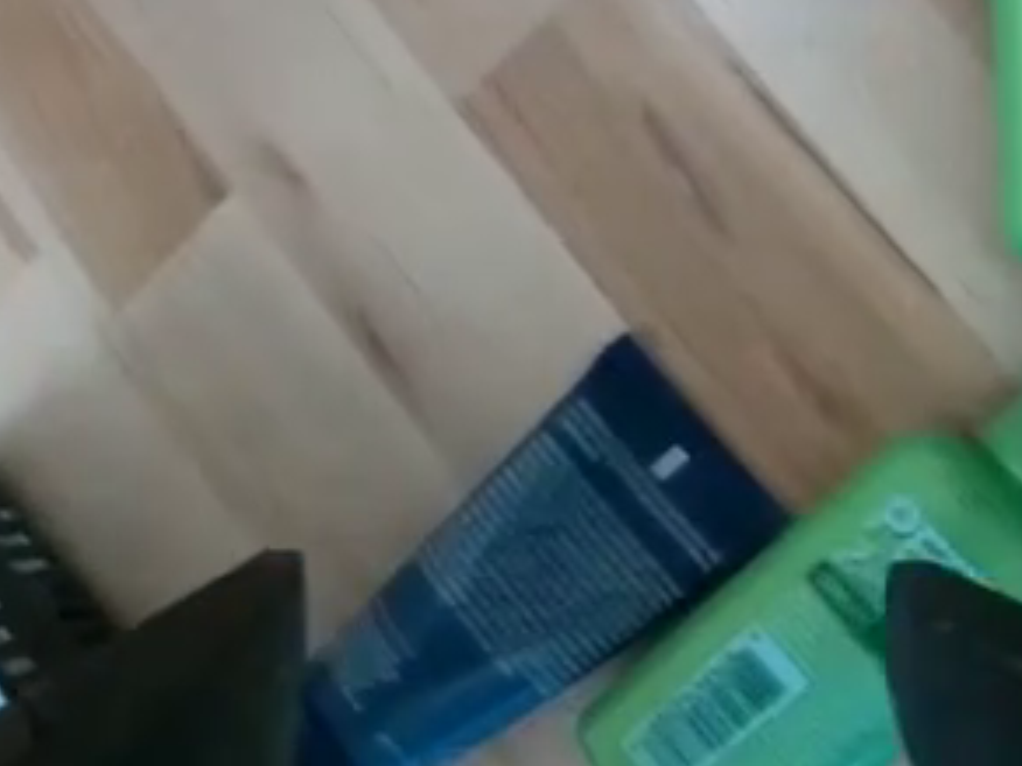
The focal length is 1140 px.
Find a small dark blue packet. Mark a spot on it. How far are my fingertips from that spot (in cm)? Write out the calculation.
Where the fingertips would meet: at (606, 632), depth ~ 11.0 cm
Small dark blue packet: at (621, 512), depth ~ 20.1 cm
Ahead = object depth - fingertip depth = 20.1 - 11.0 = 9.1 cm
Right of the fingertips ~ 1.1 cm
Down from the fingertips ~ -0.5 cm
Distance = sqrt(ahead**2 + right**2 + down**2) = sqrt(9.1**2 + 1.1**2 + (-0.5)**2) = 9.2 cm
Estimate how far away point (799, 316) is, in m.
0.20
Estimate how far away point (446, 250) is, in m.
0.21
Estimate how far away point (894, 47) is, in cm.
18.7
